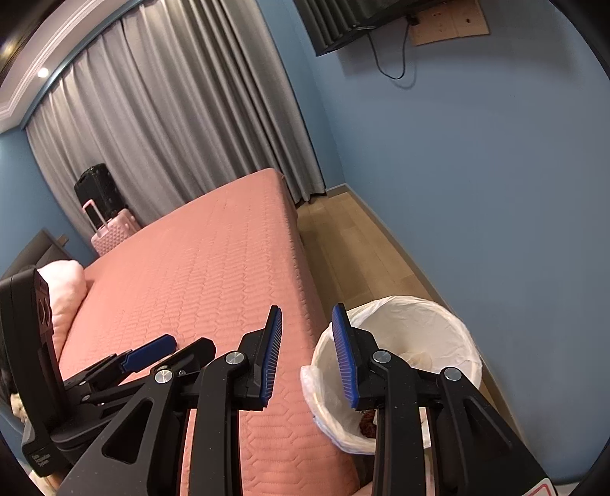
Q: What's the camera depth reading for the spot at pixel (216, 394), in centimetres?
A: 6.0
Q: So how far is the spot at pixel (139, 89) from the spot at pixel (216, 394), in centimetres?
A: 195.7
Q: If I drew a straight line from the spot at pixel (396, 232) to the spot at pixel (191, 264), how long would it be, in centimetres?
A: 93.5
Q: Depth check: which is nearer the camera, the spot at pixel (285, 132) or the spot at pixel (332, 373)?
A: spot at pixel (332, 373)
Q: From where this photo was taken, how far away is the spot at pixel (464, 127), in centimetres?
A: 38.7
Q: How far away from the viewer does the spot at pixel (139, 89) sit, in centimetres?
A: 103.9
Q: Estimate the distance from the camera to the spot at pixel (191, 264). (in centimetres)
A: 69.8
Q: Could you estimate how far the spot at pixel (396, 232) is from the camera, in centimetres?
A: 112.8
